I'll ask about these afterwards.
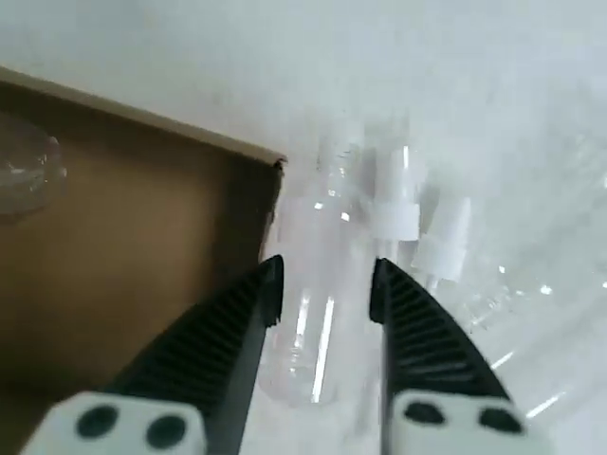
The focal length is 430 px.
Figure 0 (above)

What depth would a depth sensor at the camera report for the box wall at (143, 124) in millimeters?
197
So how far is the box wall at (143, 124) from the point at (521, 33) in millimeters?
175
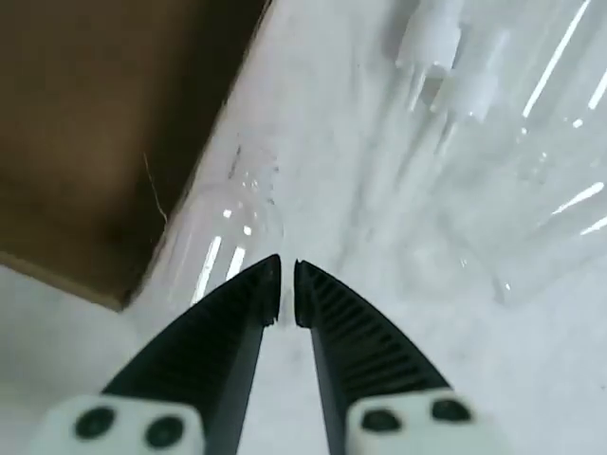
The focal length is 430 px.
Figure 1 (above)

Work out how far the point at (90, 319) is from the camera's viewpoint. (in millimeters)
203
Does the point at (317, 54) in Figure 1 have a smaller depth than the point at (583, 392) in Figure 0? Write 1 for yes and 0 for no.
1
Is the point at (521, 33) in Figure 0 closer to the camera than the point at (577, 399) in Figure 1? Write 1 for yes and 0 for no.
1
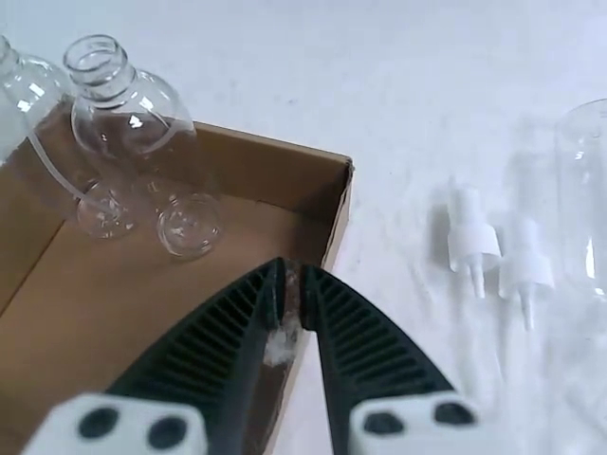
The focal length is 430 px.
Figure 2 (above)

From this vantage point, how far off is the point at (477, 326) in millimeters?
200
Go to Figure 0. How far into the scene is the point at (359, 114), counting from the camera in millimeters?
199
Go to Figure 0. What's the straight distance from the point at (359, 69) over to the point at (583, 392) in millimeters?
196
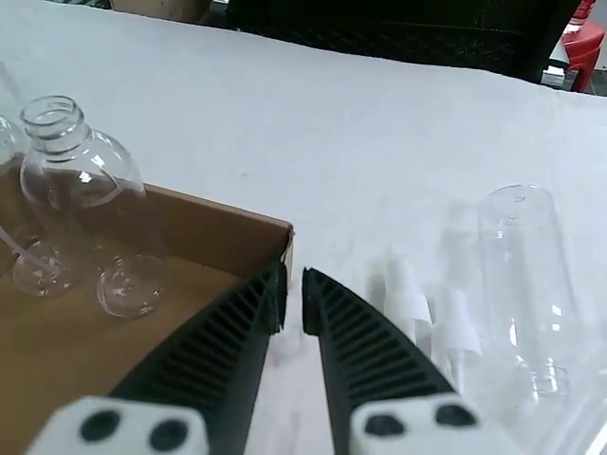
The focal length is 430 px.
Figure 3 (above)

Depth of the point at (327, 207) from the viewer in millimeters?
279
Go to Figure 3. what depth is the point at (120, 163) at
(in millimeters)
170
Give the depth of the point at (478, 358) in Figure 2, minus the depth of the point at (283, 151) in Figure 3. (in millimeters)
-120
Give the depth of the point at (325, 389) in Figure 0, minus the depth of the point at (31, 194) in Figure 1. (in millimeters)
33
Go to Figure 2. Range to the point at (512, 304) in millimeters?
203
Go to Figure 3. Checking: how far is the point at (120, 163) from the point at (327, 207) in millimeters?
142
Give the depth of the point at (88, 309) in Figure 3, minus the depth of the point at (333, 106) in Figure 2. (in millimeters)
-51
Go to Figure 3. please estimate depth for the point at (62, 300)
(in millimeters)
228
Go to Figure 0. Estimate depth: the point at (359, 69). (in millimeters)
197
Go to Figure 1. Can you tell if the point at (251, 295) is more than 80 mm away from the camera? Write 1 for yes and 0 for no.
1
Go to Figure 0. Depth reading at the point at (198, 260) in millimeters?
208
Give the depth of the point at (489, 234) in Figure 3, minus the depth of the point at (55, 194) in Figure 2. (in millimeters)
50
